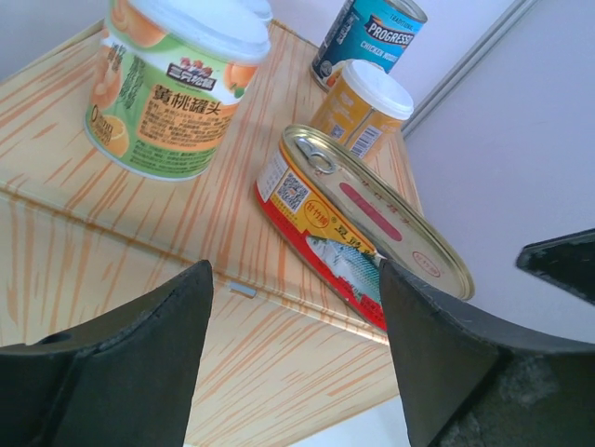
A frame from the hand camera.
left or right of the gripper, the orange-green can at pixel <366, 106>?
Hmm, right.
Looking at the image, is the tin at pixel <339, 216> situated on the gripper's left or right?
Confirmed: right.
